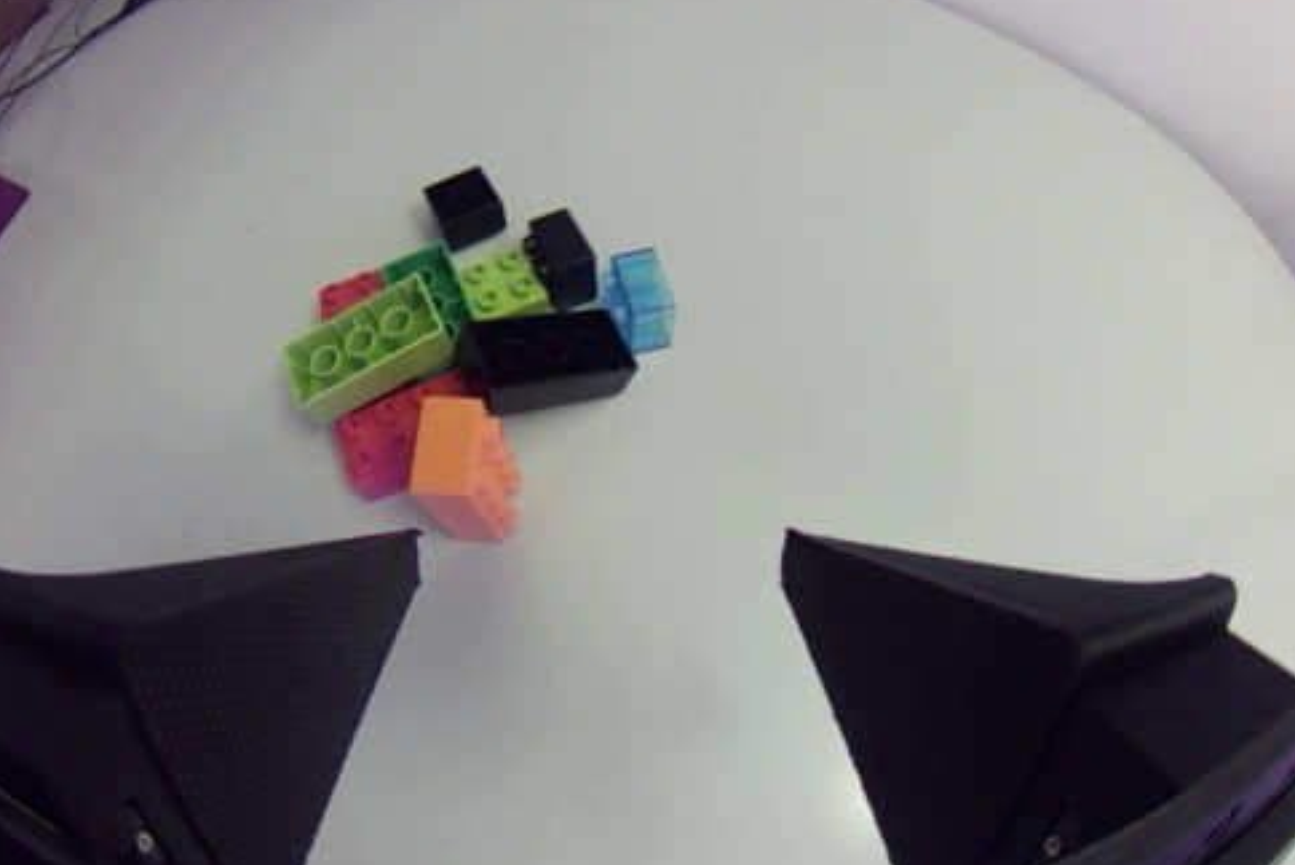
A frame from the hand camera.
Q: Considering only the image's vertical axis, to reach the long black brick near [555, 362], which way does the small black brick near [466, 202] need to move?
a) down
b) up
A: a
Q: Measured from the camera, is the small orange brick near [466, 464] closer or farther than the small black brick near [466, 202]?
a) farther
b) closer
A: b
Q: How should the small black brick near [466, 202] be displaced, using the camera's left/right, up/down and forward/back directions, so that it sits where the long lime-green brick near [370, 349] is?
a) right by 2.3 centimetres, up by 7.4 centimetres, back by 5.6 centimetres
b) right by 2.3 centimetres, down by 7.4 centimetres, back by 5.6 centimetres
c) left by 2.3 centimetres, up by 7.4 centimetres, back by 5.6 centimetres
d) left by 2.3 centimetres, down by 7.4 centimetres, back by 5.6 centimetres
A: d
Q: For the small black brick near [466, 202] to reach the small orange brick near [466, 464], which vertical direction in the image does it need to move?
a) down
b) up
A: a
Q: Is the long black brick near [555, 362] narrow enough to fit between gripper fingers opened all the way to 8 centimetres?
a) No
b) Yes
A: b
